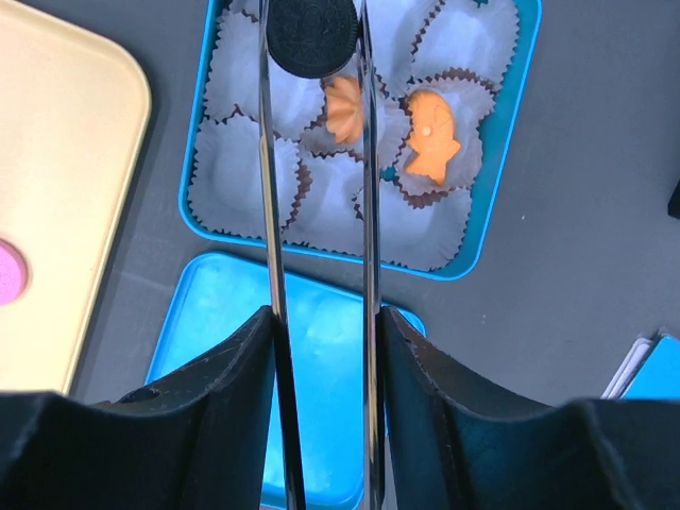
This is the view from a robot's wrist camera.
Which way, left or right, would I slide the gripper in a photo edit to move it away from the pink cookie?
1. right 2. left
=> 1. right
Which thirds line could the yellow tray at pixel (74, 90) reach without crossing the centre of the frame: right or left?
1. right 2. left
=> 2. left
Which side of the gripper, right or left, faces away from the pink cookie in the camera image?
1. left 2. right
=> 2. right
